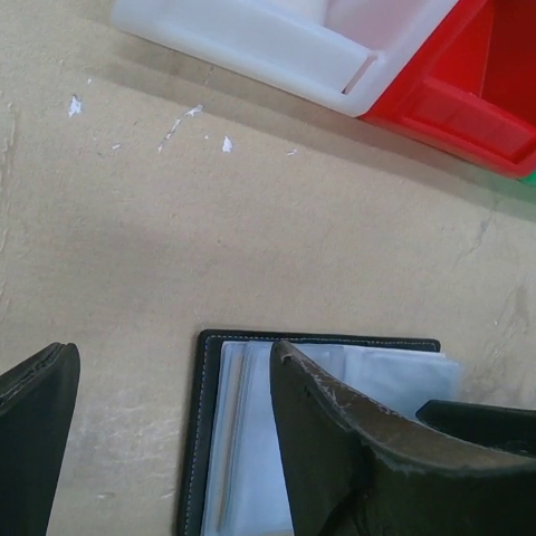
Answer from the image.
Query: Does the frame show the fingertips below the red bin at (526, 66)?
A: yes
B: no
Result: A
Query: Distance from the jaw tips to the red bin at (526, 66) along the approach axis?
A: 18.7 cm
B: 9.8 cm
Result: A
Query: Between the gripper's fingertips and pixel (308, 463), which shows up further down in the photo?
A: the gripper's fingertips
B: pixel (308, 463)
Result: B
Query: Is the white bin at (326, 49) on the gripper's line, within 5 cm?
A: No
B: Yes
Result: A
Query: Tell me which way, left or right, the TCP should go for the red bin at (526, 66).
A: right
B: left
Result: A
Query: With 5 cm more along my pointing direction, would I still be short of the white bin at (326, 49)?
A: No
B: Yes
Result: B
